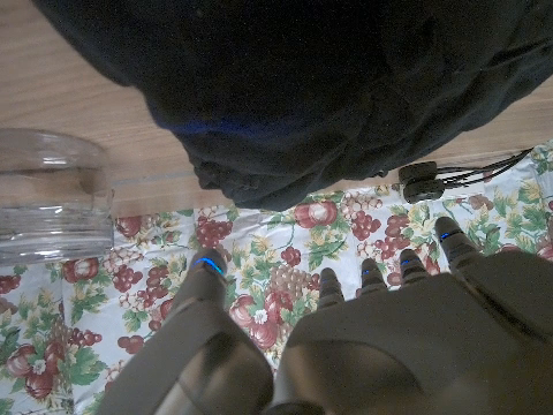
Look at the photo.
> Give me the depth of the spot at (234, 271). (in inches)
~23.0in
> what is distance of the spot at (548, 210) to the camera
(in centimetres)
~46.9cm
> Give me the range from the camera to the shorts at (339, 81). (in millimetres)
~120mm
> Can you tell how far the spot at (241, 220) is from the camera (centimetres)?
~60.3cm
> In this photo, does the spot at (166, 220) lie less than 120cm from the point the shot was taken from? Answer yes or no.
yes
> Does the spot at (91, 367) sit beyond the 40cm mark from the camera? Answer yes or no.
yes
